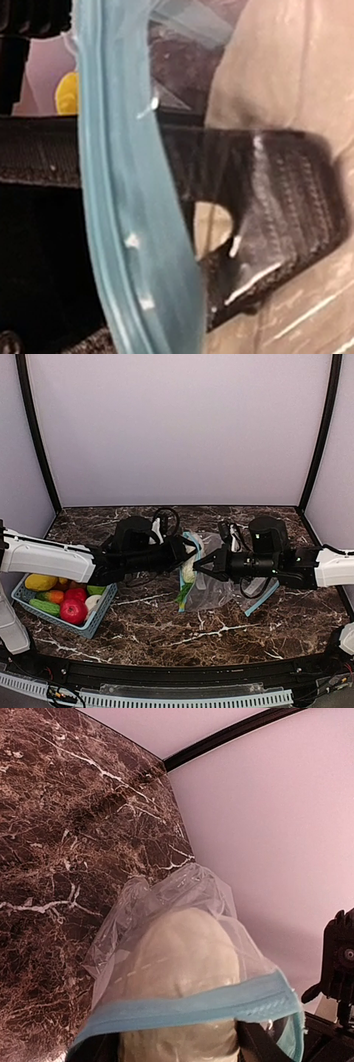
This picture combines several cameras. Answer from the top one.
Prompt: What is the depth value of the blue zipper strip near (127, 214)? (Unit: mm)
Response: About 76mm.

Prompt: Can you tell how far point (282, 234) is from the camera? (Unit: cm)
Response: About 7.6cm.

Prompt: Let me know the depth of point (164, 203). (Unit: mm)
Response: About 76mm.

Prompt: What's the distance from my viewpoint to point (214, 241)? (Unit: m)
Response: About 0.079m.

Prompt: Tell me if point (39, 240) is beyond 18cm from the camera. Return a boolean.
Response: False

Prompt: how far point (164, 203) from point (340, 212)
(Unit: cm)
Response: About 2.7cm.

